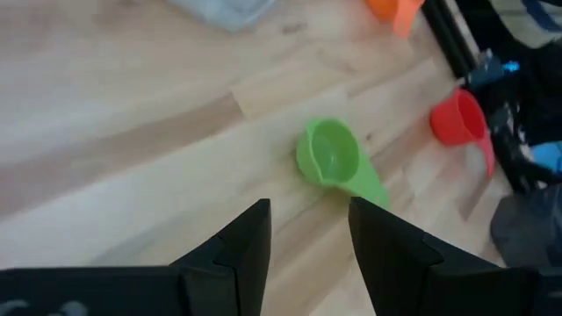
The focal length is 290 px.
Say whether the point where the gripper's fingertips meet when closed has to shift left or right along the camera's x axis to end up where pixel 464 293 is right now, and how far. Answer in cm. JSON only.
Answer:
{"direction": "right", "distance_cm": 2.1}

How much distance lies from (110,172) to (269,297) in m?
0.156

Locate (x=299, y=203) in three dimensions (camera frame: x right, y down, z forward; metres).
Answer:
(0.016, 0.040, 0.277)

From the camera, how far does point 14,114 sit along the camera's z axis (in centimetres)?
18.0

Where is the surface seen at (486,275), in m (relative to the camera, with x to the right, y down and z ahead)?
(0.031, 0.018, 0.043)

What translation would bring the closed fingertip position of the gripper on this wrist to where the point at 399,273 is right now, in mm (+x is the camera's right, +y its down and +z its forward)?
(18, 8, -40)

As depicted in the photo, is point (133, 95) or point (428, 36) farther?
point (428, 36)

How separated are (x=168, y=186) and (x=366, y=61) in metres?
0.322

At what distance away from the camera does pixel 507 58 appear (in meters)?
0.508

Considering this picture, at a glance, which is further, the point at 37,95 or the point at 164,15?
the point at 164,15

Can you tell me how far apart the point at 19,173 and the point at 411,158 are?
404 millimetres

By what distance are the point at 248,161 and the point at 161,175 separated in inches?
2.99

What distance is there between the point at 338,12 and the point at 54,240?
40.8 cm

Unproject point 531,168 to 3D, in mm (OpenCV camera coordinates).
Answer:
(461, 14, 522)

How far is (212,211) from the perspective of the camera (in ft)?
0.752

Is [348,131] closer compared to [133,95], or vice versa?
[133,95]

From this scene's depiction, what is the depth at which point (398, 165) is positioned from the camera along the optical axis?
372 mm

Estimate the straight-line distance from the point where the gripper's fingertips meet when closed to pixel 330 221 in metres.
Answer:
0.189

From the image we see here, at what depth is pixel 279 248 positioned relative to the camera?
252 mm

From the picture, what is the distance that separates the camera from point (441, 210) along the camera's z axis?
0.393 metres

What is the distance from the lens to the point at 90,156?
196mm

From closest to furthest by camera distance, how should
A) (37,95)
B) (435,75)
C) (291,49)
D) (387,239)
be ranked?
(387,239) → (37,95) → (291,49) → (435,75)

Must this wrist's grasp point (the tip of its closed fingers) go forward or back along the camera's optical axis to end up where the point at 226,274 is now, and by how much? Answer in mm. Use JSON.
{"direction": "back", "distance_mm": 56}

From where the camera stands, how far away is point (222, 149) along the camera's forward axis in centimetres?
25.0

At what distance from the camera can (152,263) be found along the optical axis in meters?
0.197

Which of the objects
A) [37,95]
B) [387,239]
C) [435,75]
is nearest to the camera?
[387,239]

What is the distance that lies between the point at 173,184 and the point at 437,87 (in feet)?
1.572
